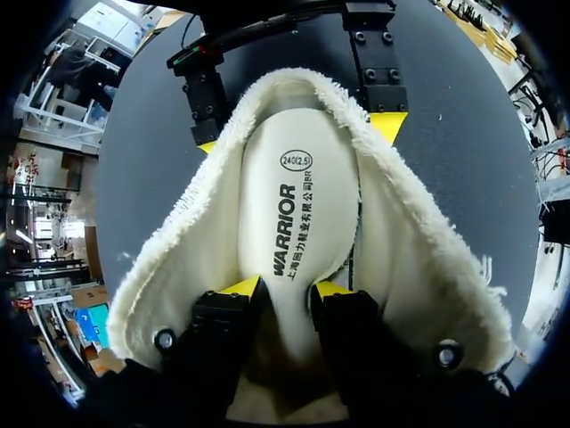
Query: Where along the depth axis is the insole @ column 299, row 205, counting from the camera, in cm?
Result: 9.6
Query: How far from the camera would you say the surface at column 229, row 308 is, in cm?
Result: 6.8
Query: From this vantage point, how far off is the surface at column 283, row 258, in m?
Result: 0.099
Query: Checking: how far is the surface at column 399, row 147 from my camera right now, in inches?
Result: 4.0
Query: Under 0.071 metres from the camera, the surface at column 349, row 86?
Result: No
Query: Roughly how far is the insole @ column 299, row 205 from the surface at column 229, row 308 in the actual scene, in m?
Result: 0.060
